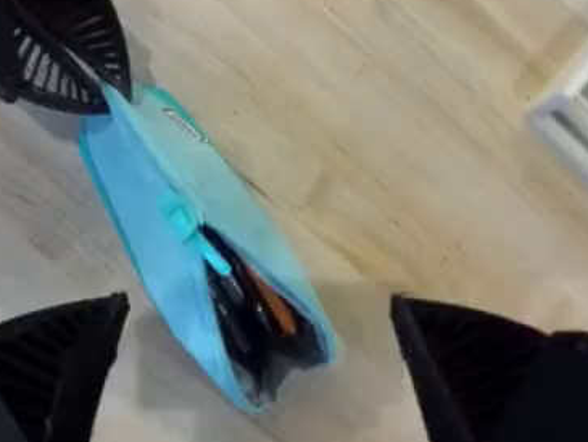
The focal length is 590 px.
- What width must the gripper clear to close on the light blue fabric pouch?
- Somewhere near 91 millimeters.
- How long does the light blue fabric pouch measure from end to end?
- It measures roughly 203 millimeters.
